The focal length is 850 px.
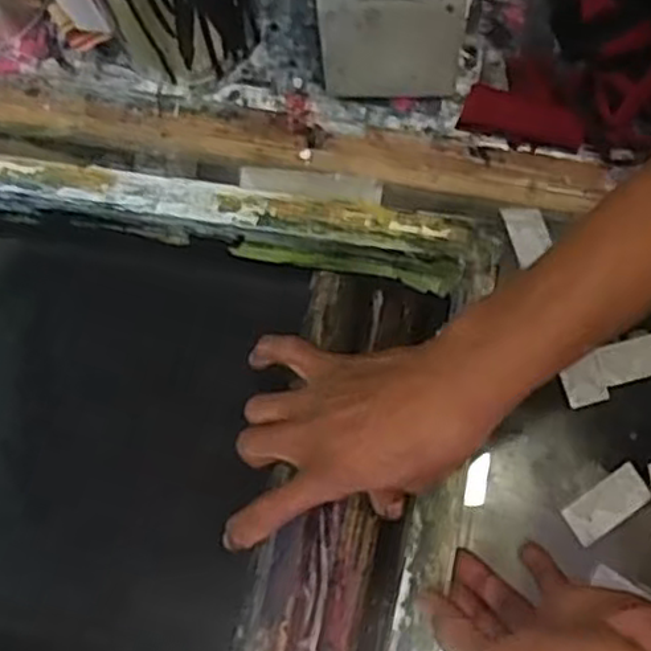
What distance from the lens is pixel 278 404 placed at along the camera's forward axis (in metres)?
0.47

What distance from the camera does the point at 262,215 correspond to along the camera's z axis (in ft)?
1.79

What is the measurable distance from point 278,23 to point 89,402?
310mm

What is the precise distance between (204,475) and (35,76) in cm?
32.4

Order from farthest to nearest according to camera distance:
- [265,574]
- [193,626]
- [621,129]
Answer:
1. [621,129]
2. [193,626]
3. [265,574]

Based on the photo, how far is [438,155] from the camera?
0.59m

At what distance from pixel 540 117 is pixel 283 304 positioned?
0.728ft

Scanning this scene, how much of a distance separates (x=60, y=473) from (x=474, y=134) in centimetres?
35.8

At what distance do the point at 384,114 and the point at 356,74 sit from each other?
42mm

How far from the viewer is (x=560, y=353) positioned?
1.352 ft

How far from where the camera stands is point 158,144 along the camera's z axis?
611 millimetres

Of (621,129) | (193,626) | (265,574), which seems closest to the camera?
(265,574)

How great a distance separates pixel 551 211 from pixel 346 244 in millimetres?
153

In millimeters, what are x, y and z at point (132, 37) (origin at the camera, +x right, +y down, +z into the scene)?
(-132, -199, 586)

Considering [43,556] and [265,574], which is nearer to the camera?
[265,574]

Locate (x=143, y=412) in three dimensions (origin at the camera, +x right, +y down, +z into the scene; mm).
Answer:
(-116, 55, 553)

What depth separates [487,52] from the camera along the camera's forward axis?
23.97 inches

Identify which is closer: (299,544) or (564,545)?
(299,544)

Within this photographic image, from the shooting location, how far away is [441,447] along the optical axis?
41.9 centimetres

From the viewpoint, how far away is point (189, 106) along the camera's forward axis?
0.62 m

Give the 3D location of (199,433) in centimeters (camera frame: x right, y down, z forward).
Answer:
(-7.9, 6.8, 54.8)

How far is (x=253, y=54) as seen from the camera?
62.2 cm

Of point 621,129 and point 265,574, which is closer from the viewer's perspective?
point 265,574
